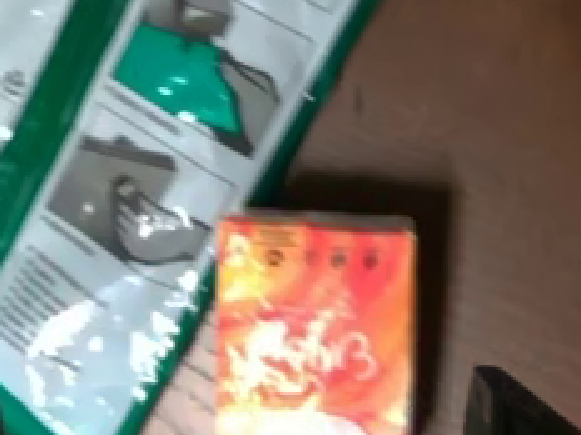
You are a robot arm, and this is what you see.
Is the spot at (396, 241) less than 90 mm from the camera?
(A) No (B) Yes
A

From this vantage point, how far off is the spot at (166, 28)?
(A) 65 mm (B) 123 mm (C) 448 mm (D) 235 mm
D

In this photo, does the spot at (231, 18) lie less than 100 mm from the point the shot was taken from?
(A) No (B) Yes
A

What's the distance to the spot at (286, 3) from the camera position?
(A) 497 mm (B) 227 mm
B

